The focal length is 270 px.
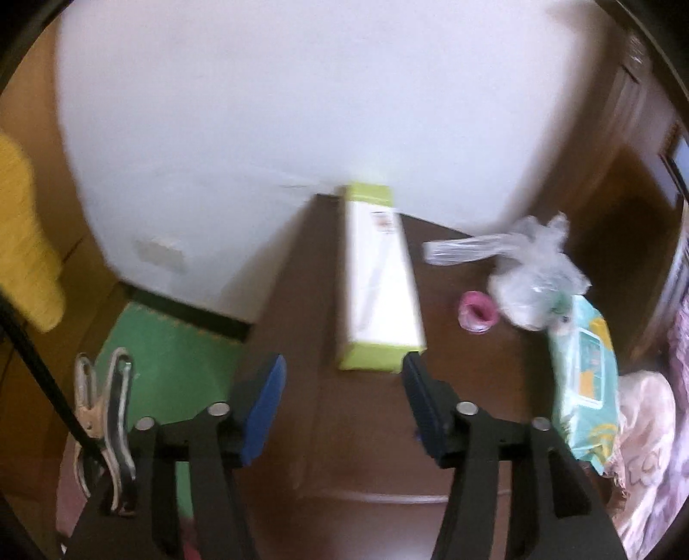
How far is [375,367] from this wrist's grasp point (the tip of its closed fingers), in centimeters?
6.9

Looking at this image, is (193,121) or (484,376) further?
(193,121)

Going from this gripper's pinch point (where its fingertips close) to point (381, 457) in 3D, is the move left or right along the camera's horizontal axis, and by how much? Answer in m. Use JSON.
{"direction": "right", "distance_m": 0.024}

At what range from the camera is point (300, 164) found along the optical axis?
0.316 metres

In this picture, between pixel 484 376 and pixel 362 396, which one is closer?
pixel 362 396

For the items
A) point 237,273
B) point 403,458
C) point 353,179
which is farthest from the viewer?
point 237,273

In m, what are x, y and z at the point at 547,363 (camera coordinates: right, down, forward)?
(0.231, 0.085, 0.229)

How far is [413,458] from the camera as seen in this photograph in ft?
0.520

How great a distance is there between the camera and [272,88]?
0.238m

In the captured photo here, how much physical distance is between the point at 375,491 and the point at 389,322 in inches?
4.76

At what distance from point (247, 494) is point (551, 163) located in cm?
45.9

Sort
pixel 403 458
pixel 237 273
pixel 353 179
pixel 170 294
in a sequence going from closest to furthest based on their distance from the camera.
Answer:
pixel 403 458
pixel 353 179
pixel 237 273
pixel 170 294

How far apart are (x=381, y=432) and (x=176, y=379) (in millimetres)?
680

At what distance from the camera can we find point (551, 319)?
0.235m

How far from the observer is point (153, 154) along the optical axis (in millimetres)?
308

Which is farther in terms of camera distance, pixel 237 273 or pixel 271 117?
pixel 237 273

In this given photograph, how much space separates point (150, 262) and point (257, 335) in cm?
53.7

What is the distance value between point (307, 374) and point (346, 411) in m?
0.039

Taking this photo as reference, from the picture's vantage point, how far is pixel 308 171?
32.2 centimetres

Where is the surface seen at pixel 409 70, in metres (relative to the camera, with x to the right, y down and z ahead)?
(0.068, -0.235, 0.206)

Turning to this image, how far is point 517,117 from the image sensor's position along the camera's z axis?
212 millimetres

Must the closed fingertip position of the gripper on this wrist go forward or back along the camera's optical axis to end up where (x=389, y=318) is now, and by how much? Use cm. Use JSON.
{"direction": "forward", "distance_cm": 5.3}

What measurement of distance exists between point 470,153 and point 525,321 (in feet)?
0.683

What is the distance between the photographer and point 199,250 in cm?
46.7

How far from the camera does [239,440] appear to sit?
65mm

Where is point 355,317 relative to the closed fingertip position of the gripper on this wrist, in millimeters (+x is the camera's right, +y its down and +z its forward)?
(5, -18, 49)

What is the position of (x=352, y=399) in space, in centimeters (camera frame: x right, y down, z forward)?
(0.5, 8.1, 18.2)
